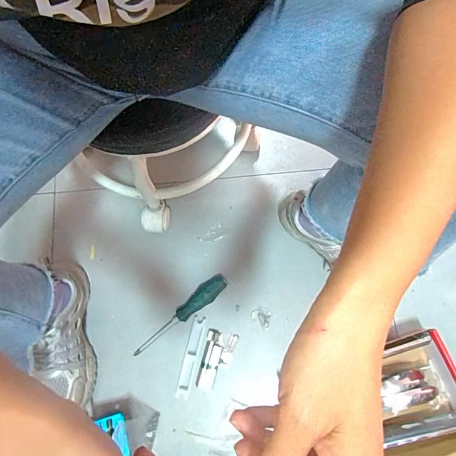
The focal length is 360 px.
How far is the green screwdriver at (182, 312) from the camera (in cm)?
60.4
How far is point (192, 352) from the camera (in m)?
0.588
